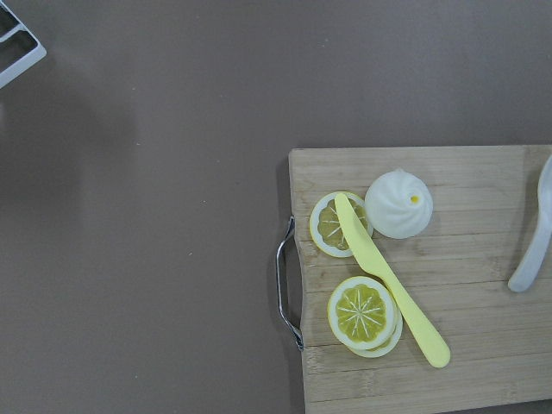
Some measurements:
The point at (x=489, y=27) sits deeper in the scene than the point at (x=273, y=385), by 94 mm.
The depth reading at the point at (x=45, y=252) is 334 mm.
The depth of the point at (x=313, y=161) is 367 mm.
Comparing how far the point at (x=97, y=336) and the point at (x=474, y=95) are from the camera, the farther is the point at (x=474, y=95).
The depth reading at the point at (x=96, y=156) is 353 mm.
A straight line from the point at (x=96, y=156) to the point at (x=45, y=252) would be 91 mm long.
